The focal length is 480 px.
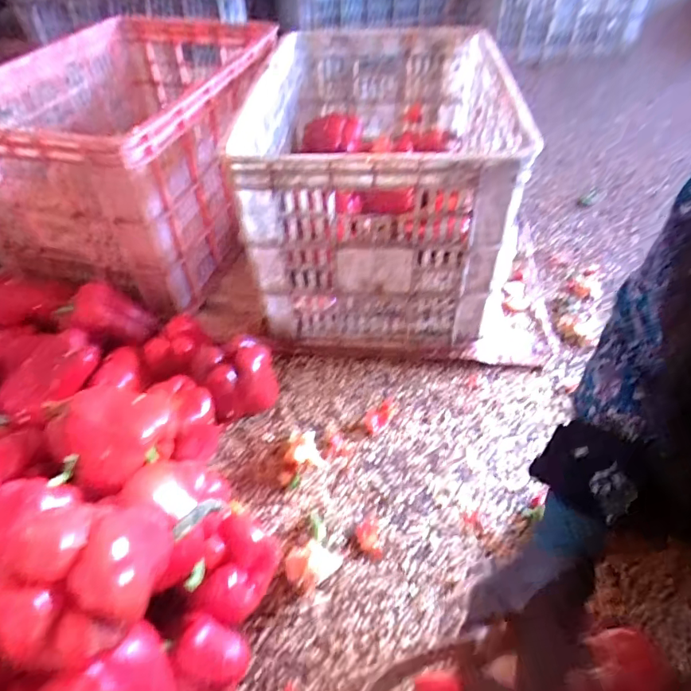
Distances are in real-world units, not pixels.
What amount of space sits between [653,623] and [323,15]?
5.281 ft

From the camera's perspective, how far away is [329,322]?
704 millimetres

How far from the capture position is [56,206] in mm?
671

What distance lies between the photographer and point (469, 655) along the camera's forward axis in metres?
0.341

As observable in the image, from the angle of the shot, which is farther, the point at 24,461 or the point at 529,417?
the point at 529,417

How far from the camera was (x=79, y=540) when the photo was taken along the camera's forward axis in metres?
0.321

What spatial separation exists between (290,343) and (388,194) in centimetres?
28.1

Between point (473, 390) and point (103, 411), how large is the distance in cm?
46.8

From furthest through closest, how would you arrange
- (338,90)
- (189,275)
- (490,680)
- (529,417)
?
(338,90), (189,275), (529,417), (490,680)

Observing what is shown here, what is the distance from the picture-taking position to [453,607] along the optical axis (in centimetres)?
49.0

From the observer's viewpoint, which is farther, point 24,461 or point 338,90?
point 338,90

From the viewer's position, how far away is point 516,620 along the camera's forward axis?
355 millimetres

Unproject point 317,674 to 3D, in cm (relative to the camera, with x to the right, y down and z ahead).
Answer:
(-2.7, 31.2, 45.6)

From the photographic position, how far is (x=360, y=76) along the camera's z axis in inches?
35.83

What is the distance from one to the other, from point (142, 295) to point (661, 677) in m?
0.741

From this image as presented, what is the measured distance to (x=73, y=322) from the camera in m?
0.609

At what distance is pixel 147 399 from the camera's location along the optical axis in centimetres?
50.8

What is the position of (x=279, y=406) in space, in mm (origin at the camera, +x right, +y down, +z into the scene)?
(-92, 84, 663)

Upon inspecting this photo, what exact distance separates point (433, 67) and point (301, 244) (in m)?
0.553

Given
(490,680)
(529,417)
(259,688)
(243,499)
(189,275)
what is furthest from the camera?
(189,275)

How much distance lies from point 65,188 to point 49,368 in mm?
245

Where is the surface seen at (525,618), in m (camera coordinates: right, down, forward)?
(0.132, 0.202, 0.355)

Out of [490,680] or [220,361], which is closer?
[490,680]
